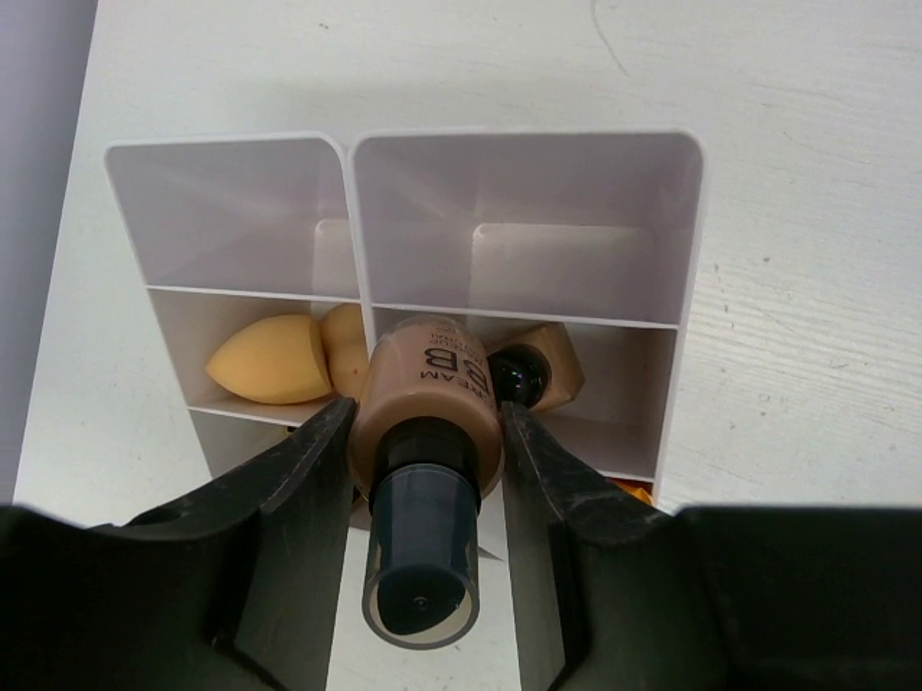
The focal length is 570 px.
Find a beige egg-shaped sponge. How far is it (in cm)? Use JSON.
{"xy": [270, 363], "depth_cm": 24.0}
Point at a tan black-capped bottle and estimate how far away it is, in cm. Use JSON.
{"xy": [424, 442], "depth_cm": 11.8}
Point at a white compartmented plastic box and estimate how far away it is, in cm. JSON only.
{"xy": [504, 231], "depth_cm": 28.1}
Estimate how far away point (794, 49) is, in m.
0.239
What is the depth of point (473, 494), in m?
0.114
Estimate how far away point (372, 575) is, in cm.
9.5
